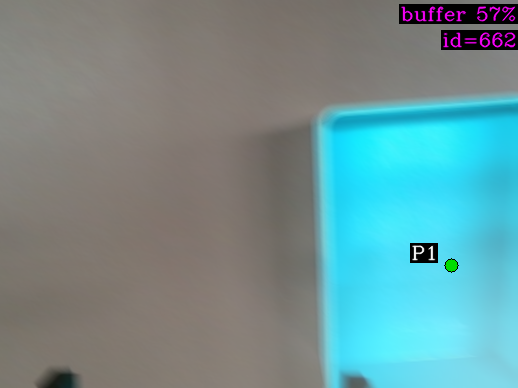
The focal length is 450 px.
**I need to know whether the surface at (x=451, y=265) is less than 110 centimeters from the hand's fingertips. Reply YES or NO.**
YES

